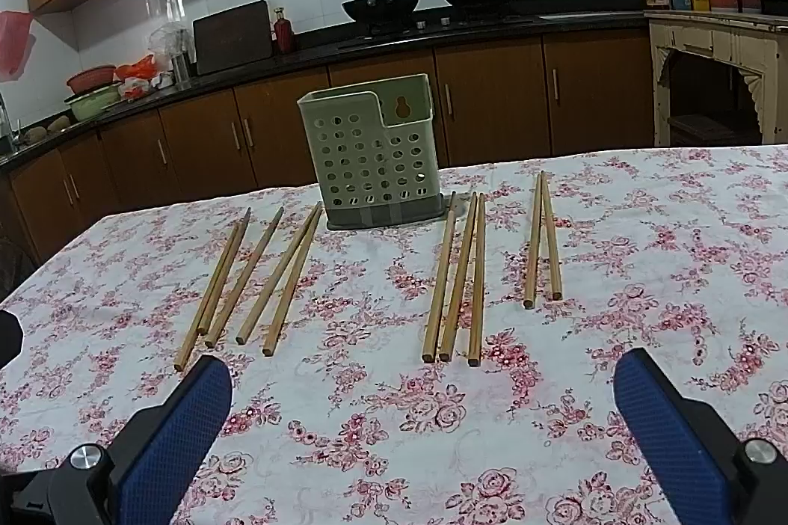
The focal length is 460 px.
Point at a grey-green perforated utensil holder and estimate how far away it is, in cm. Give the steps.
Pixel: (372, 144)
Edges: (314, 164), (434, 144)
Apparent size = √((434 − 314)² + (164 − 144)²) = 122 px
True size ≈ 12.7 cm
Depth = focal length × true size / apparent size = 460 × 12.7 / 122 = 47.9 cm
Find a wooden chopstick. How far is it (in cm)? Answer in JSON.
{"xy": [306, 242], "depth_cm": 47.6}
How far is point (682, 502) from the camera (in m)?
0.068
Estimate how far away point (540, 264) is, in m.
0.379
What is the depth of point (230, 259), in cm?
46.2
